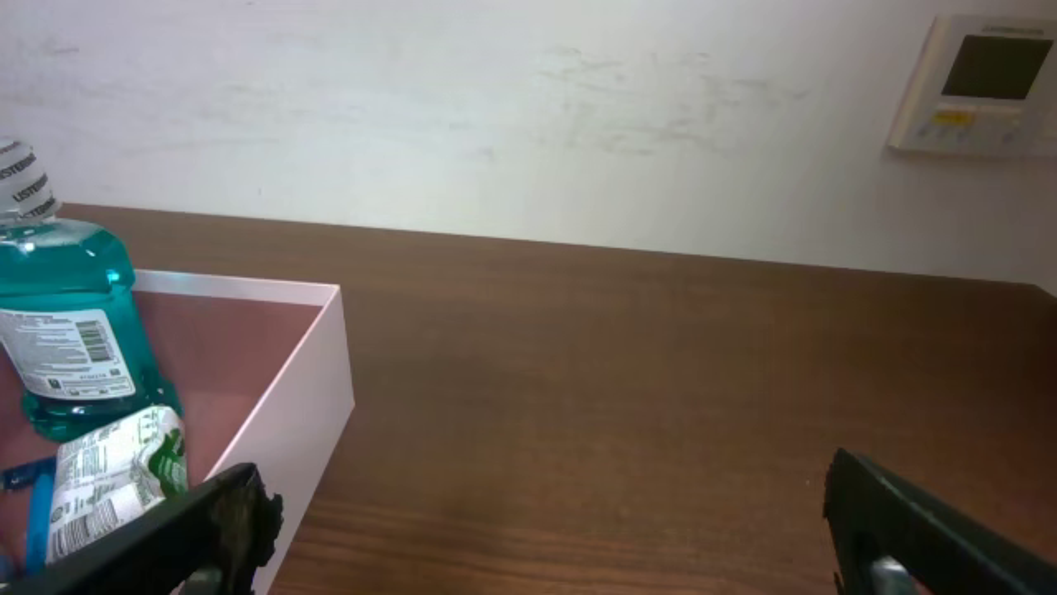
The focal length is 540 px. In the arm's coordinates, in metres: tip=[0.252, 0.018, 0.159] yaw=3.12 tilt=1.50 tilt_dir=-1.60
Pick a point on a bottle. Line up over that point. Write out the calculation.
Bottle: pixel (71, 328)
Going straight down, the gripper lands: below the image
Offset right in the image: about -0.226 m
Offset up in the image: about 0.160 m
Image right, in the arm's axes = (cos(yaw), sin(yaw)) = (cos(3.12), sin(3.12)) = (-1.000, 0.022)
Image up, in the arm's axes = (-sin(yaw), cos(yaw)) = (-0.022, -1.000)
Move = offset right * image right + offset up * image up = -0.226 * (-1.000, 0.022) + 0.160 * (-0.022, -1.000) = (0.222, -0.165) m
New position = tip + move = (0.252, 0.018) + (0.222, -0.165) = (0.474, -0.147) m
Length of the move = sqrt(0.222^2 + (-0.165)^2) = 0.277 m
Lined up to begin with (within 0.02 m)? 0.277 >= 0.02, so no
